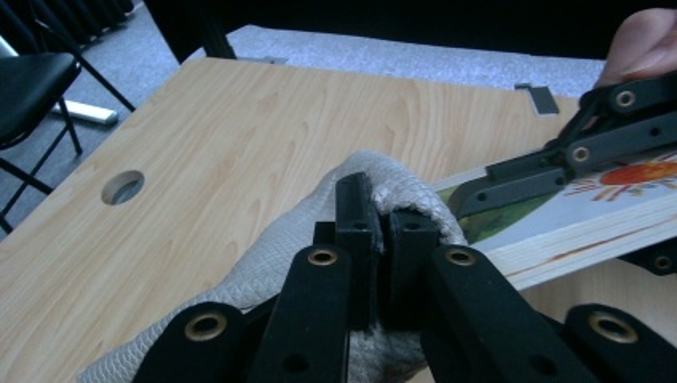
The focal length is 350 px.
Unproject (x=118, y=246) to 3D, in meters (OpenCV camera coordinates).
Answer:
(-0.216, 0.054, 0.339)

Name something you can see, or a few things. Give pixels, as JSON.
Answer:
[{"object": "cloth", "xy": [264, 270]}]

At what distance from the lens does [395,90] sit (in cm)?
42.1

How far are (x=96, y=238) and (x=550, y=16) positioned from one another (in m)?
1.267

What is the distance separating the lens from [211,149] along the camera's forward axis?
40.5 centimetres

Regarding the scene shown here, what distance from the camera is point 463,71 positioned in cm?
122.8

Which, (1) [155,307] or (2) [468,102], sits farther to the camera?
(2) [468,102]

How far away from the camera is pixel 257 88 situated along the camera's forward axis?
46.3 centimetres

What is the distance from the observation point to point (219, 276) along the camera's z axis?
30.4cm

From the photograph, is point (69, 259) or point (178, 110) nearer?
point (69, 259)

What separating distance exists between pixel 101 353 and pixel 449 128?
38.1cm

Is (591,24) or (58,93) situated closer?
(58,93)

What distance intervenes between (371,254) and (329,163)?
289 millimetres

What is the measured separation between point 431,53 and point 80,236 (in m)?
1.264

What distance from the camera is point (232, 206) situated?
34.9 centimetres

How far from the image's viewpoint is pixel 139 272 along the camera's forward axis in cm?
31.8

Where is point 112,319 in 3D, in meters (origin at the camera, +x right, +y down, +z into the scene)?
(-0.193, 0.109, 0.293)

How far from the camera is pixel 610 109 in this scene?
0.426ft
